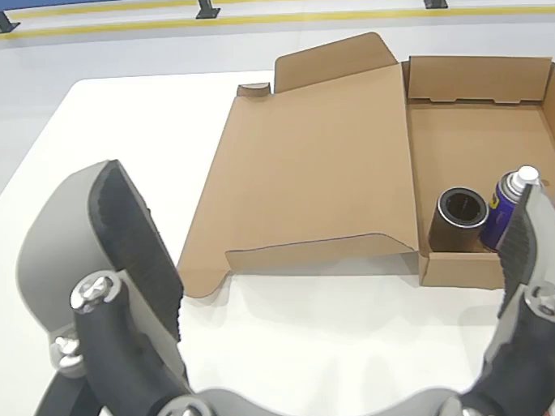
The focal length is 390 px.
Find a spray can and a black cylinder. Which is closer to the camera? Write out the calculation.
Spray can: at (508, 189), depth ~ 36.6 cm
Black cylinder: at (461, 210), depth ~ 40.6 cm
Compare the depths: 36.6 < 40.6
Closer: spray can
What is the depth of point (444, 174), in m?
0.508
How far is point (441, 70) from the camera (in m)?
0.564
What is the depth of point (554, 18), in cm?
223.4
